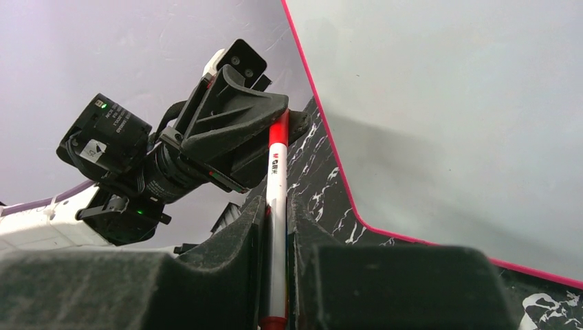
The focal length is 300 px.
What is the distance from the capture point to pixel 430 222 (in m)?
0.273

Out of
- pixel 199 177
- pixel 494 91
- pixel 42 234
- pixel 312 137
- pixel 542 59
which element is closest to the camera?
pixel 542 59

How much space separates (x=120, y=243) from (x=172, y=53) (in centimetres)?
44.2

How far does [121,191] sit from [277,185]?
22.9 centimetres

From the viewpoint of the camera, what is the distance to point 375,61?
0.244m

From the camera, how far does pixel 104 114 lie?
0.824 ft

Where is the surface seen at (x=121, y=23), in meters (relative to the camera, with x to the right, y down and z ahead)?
(-0.336, -0.284, 0.581)

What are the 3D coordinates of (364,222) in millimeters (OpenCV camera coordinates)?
(86, 65, 355)

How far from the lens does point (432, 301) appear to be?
3.0cm

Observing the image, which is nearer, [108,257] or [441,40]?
[108,257]

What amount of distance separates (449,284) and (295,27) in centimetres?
31.1

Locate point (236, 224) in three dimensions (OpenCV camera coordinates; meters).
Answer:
(-0.020, 0.020, 0.106)

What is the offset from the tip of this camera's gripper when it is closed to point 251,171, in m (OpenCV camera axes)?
(-0.022, -0.015, 0.070)

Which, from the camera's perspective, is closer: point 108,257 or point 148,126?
point 108,257

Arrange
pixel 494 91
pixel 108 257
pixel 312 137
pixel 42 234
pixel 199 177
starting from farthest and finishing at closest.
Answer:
1. pixel 312 137
2. pixel 42 234
3. pixel 199 177
4. pixel 494 91
5. pixel 108 257

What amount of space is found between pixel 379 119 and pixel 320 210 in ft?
0.824

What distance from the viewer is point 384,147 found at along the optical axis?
0.278 meters

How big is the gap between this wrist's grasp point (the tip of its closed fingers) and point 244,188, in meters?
0.091

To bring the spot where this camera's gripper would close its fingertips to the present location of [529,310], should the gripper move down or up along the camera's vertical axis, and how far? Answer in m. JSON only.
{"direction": "down", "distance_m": 0.093}

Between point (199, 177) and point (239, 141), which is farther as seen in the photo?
point (199, 177)

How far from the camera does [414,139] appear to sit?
247mm

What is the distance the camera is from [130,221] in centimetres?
31.1

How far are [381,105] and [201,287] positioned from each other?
0.794 feet

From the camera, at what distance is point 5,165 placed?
22.65 inches

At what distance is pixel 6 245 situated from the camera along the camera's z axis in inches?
13.71

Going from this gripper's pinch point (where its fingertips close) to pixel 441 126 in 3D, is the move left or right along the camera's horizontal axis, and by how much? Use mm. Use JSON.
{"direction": "right", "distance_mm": 120}

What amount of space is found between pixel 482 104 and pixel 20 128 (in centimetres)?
75.0
